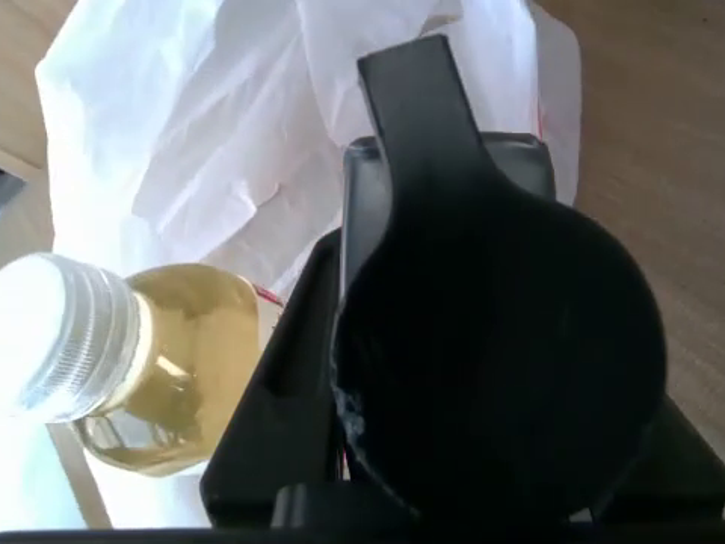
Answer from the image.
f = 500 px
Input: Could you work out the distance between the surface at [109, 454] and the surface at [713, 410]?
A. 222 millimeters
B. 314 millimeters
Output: A. 222 millimeters
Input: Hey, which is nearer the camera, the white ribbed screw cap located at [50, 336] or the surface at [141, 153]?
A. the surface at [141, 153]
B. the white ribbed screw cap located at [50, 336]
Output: B. the white ribbed screw cap located at [50, 336]
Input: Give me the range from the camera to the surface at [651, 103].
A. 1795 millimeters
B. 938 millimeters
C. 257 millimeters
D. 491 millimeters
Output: C. 257 millimeters
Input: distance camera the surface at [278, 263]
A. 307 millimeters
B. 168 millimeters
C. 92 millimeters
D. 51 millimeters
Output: A. 307 millimeters
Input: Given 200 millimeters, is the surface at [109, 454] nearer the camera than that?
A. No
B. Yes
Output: B. Yes
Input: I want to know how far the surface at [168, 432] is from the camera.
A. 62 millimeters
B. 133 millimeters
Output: B. 133 millimeters
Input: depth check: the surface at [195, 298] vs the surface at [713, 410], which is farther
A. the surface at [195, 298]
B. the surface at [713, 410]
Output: B. the surface at [713, 410]
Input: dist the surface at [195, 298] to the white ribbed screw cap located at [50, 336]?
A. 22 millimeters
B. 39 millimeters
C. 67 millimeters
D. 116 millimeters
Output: B. 39 millimeters
